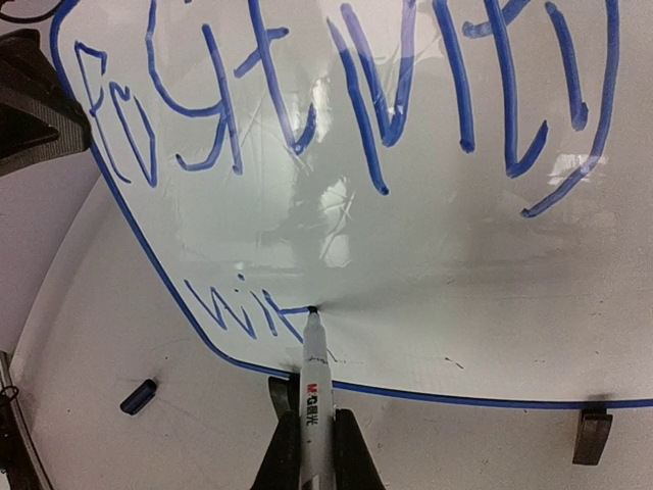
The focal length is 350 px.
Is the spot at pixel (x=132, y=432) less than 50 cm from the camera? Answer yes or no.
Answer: yes
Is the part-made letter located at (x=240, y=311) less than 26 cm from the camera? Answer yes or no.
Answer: yes
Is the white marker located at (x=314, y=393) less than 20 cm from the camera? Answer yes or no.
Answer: yes
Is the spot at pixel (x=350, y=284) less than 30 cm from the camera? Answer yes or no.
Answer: yes
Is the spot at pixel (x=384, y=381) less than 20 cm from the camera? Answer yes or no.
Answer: yes
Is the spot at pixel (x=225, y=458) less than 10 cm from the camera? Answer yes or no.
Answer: no
